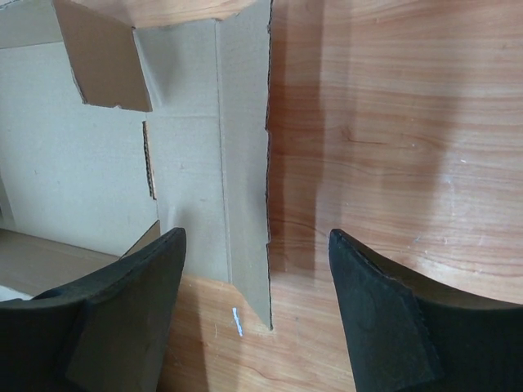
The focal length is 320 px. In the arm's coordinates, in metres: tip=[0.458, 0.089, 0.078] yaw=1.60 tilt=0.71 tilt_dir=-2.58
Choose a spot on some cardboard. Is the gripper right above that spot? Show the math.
Cardboard: pixel (91, 173)
Spot straight below the gripper: (286, 202)
Offset right in the picture ≈ -0.174 m
Offset up in the picture ≈ 0.004 m
Picture right, in the arm's axes = (cos(yaw), sin(yaw)) = (cos(1.60), sin(1.60)) = (-0.029, 1.000)
Picture up, in the arm's axes = (-sin(yaw), cos(yaw)) = (-1.000, -0.029)
Move = offset right × picture right + offset up × picture up = -0.174 × (-0.029, 1.000) + 0.004 × (-1.000, -0.029) = (0.001, -0.174) m
Target = tip + move = (0.458, 0.089) + (0.001, -0.174) = (0.459, -0.085) m
Distance to move = √(0.001² + (-0.174)²) = 0.174 m
Lined up (within 0.02 m)? 0.174 ≥ 0.02, so no
